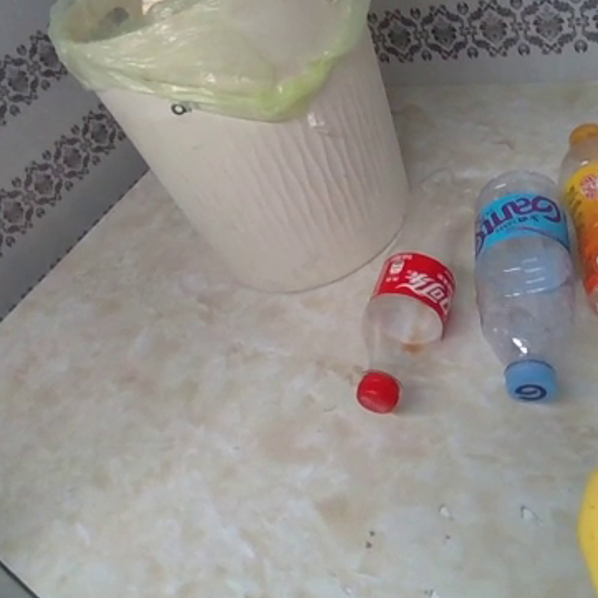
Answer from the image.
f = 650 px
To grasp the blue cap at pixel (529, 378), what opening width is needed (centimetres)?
about 3.1cm

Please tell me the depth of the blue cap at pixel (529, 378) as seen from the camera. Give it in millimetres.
about 427mm

